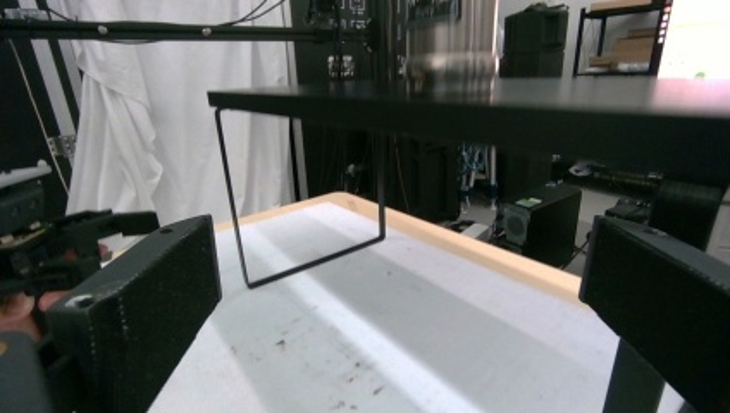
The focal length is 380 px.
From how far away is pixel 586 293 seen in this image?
89mm

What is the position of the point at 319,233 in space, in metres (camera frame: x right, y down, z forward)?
(-0.069, 0.042, 0.573)

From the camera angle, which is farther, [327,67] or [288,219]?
[327,67]

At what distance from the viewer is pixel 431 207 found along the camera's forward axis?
2.21 metres

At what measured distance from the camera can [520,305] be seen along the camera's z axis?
1.234 ft

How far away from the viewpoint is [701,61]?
1.20m

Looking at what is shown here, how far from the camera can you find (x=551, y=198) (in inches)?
64.04

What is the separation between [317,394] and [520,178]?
7.672ft

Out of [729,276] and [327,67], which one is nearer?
[729,276]

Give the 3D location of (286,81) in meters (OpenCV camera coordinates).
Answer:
(-0.394, -0.627, 1.890)

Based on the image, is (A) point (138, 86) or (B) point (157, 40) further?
(A) point (138, 86)

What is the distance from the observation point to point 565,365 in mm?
298

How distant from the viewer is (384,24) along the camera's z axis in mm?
1374

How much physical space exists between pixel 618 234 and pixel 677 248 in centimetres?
1.0

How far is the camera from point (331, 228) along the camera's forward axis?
58.5cm

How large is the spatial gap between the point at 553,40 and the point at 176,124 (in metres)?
2.09

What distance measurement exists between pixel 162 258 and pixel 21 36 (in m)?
1.19

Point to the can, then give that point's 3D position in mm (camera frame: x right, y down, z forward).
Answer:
(451, 52), at (35, -62, 151)
